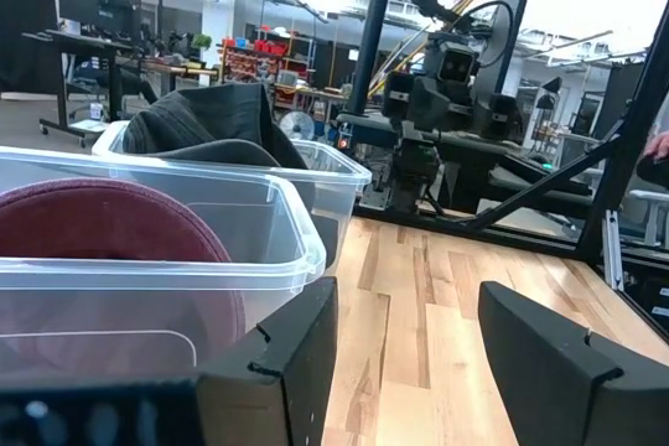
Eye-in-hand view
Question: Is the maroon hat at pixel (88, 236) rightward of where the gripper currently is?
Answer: no

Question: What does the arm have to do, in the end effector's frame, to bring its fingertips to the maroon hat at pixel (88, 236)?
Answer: left 0.176 m, down 0.028 m, forward 0.115 m

